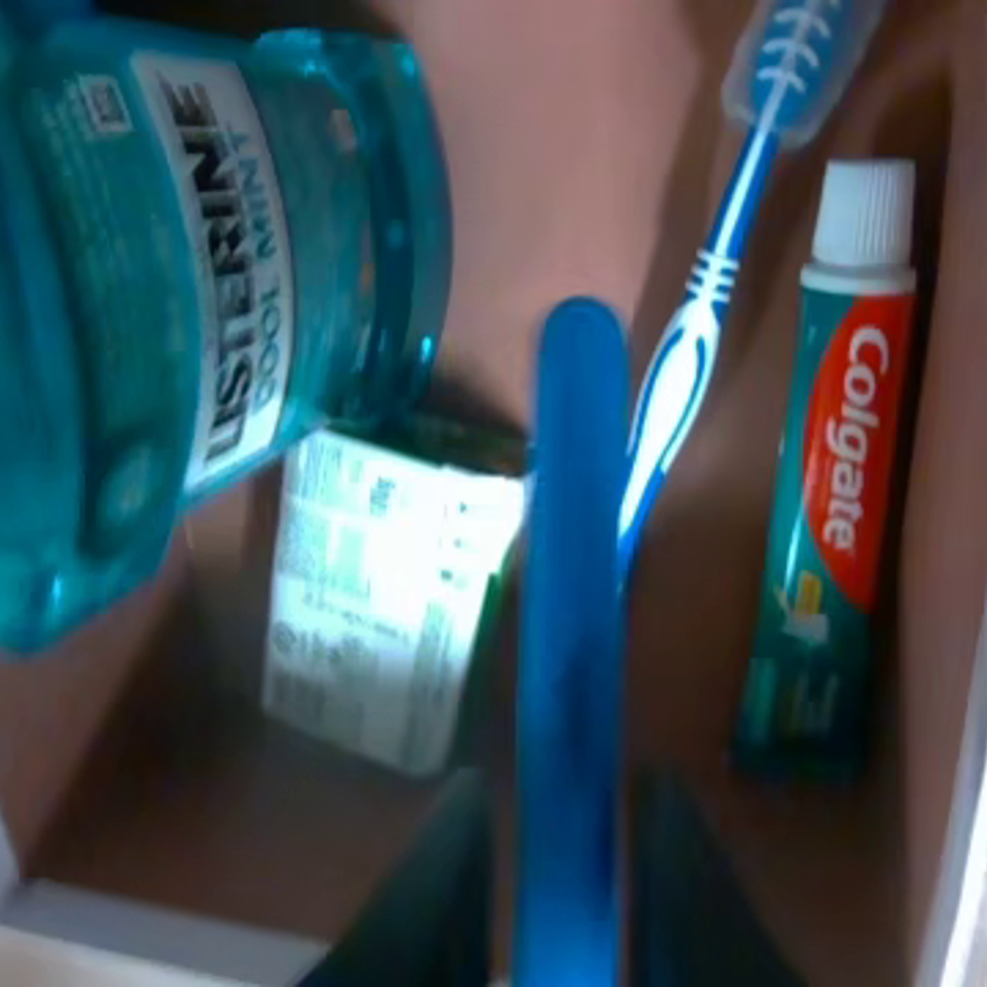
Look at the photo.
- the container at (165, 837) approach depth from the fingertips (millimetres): 86
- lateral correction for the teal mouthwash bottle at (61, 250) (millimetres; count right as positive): -50
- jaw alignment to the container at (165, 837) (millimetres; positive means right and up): -89, -92
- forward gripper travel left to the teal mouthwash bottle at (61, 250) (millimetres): 22
